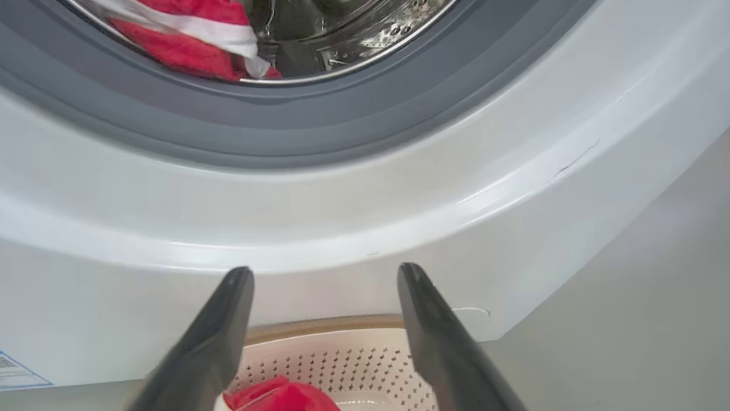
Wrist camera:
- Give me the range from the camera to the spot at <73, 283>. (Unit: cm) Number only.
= 23.5
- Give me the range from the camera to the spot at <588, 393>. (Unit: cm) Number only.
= 50.9
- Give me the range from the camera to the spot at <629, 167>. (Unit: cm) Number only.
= 27.5
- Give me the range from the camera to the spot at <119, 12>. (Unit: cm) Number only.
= 20.8
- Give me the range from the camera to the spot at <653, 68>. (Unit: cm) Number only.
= 22.1
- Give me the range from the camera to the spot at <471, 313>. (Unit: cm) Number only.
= 41.4
